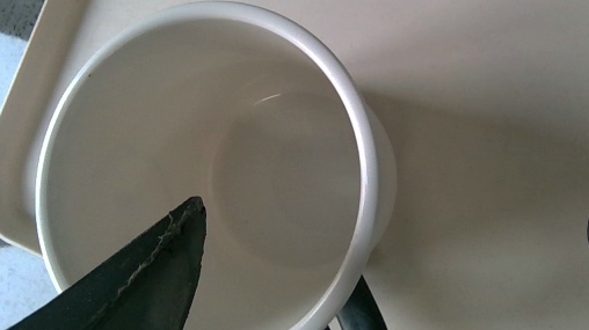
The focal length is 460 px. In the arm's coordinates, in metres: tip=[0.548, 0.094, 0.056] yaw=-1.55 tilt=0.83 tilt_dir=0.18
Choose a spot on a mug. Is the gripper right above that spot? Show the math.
Mug: at (308, 190)
Where the gripper would land: (414, 229)
Offset right in the picture ~ -0.045 m
Offset up in the picture ~ 0.016 m
Picture right, in the arm's axes = (cos(yaw), sin(yaw)) = (cos(-1.55), sin(-1.55)) = (0.021, -1.000)
Picture up, in the arm's axes = (-sin(yaw), cos(yaw)) = (1.000, 0.021)
Move = offset right * picture right + offset up * picture up = -0.045 * (0.021, -1.000) + 0.016 * (1.000, 0.021) = (0.015, 0.045) m
Goal = tip + move = (0.548, 0.094) + (0.015, 0.045) = (0.563, 0.139) m
Distance to move = sqrt(0.015**2 + 0.045**2) = 0.047 m
Lined up (within 0.02 m)? 0.047 >= 0.02, so no
